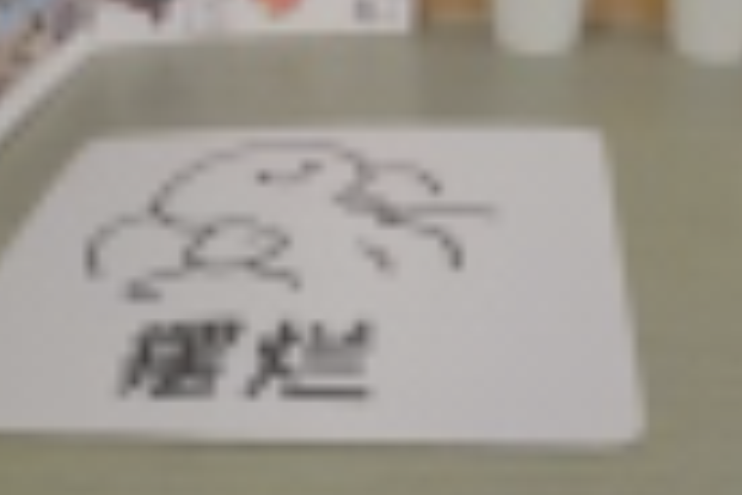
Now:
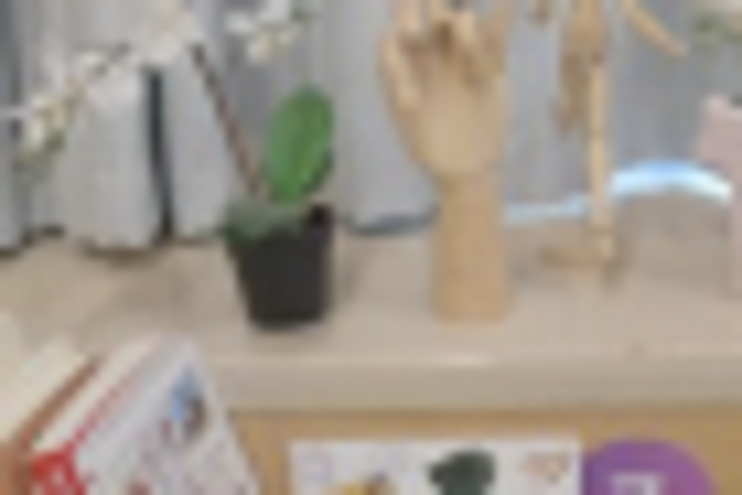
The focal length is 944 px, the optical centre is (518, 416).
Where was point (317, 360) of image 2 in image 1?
out of view
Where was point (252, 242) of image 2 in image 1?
out of view
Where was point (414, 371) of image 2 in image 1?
out of view
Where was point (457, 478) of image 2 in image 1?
out of view
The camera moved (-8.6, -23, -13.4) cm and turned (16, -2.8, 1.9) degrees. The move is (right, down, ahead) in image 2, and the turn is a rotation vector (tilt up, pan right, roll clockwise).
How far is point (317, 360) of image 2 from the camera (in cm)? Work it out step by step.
Same point in image 1: out of view, so can't triangulate
Estimated depth ≈ 65.6 cm
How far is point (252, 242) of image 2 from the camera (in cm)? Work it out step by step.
Same point in image 1: out of view, so can't triangulate
Estimated depth ≈ 65.9 cm
